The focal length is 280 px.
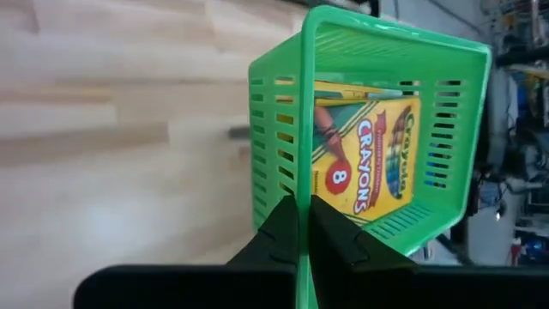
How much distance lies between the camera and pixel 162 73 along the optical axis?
31.9 centimetres

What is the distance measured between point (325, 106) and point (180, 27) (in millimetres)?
254

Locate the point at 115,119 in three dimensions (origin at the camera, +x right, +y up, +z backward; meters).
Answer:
(-0.166, 0.038, -0.284)

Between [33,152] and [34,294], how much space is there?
0.406 ft

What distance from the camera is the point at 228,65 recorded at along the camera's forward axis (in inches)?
15.07

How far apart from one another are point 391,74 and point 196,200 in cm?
25.9

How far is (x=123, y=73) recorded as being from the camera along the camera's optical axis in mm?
291

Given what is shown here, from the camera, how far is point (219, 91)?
0.372 meters

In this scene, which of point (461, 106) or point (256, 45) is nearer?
point (461, 106)

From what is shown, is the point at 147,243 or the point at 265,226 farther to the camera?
the point at 147,243

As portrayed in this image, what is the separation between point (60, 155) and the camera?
0.829 feet

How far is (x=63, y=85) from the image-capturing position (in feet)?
0.837

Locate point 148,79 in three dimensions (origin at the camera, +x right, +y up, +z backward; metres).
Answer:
(-0.143, 0.087, -0.308)

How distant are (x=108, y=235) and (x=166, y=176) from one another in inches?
3.27

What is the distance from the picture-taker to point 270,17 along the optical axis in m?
0.439

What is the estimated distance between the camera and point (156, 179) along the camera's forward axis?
1.025 ft

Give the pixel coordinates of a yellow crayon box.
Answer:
[364,159]

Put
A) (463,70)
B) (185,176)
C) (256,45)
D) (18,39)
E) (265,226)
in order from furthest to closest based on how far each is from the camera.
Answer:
(256,45), (185,176), (18,39), (463,70), (265,226)
